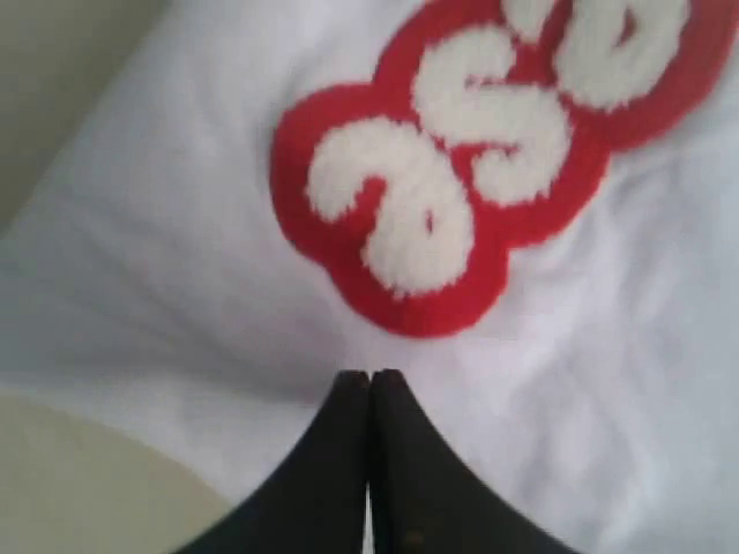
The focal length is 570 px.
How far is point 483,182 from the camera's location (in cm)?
15.8

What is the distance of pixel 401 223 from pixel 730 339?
0.315 ft

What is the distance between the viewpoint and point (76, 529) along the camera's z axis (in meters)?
0.172

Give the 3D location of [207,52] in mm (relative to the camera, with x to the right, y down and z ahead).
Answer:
(-45, -57, 162)

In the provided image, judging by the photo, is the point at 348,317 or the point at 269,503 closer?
the point at 269,503

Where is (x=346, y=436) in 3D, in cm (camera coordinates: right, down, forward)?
(-0.3, 2.8, 8.8)

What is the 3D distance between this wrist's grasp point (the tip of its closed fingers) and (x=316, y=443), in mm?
35

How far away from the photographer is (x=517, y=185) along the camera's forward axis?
159 millimetres

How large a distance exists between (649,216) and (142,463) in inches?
6.48

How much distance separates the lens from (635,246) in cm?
16.2

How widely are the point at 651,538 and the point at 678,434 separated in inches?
1.13

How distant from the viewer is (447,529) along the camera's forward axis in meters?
0.065

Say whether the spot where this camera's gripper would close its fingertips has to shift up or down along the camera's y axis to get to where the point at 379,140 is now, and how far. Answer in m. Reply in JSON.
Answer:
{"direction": "up", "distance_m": 0.064}

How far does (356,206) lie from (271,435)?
70 millimetres

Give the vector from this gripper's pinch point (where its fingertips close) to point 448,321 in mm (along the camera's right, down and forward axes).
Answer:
(23, -14, 37)

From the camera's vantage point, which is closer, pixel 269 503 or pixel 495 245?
pixel 269 503

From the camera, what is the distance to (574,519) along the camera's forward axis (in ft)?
0.514

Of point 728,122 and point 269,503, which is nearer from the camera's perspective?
point 269,503

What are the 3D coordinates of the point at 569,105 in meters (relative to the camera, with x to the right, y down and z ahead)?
(0.056, -0.042, 0.159)

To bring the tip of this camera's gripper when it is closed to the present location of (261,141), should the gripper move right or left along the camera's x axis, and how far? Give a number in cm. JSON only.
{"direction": "left", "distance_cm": 3.0}

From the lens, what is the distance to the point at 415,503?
0.071m

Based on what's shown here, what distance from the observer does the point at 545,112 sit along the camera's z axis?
0.159 meters

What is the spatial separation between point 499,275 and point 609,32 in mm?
73

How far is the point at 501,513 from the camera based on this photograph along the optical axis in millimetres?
69
